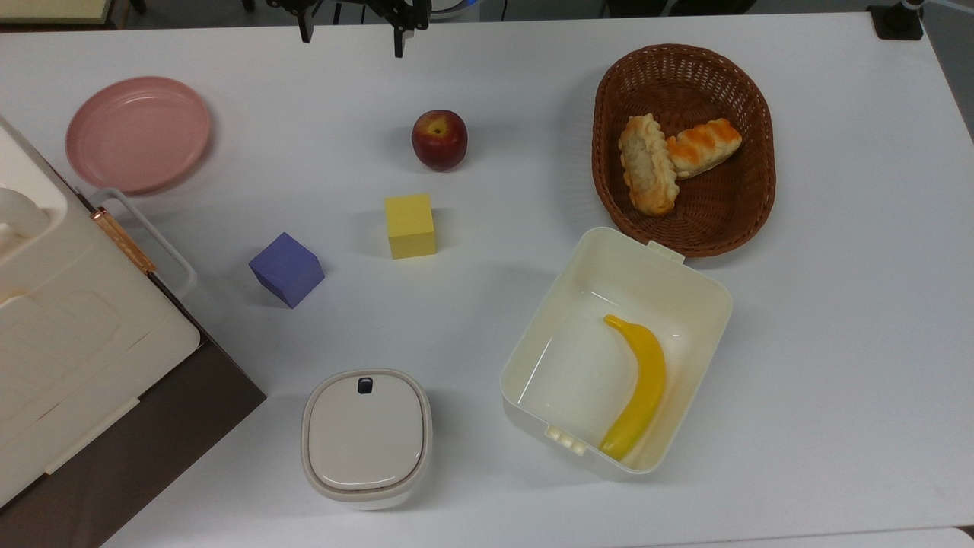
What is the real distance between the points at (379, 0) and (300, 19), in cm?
9.0
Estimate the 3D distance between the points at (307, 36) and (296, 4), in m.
0.044
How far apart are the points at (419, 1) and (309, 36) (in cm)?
13.4
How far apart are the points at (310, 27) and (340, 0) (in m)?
0.068
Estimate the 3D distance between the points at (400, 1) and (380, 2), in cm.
3.2
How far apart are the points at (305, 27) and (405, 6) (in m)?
0.101
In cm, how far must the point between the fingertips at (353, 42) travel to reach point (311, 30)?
4.3
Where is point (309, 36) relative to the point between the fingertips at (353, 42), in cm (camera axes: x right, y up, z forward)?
-4.3, 0.3, -0.8
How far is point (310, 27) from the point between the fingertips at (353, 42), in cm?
4.4
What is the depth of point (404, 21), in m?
0.639
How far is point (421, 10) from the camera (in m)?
0.621
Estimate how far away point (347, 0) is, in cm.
62.2
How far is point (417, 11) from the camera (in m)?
0.622
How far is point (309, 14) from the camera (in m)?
0.665
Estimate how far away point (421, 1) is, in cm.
61.2
